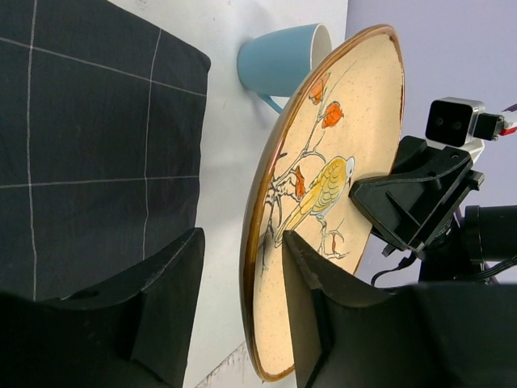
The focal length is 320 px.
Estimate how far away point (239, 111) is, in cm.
41.4
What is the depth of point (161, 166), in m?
0.31
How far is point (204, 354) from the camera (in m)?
0.41
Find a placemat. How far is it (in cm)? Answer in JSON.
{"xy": [81, 162], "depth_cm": 23.6}
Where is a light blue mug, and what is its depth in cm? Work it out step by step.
Pixel: (283, 58)
Opposite edges: (251, 91), (305, 25)
Size in the image = √((305 − 251)² + (91 − 25)²) = 85 px
True size ≈ 10.1 cm
Distance from the camera = focal length × true size / size in the image = 320 × 10.1 / 85 = 38.0 cm
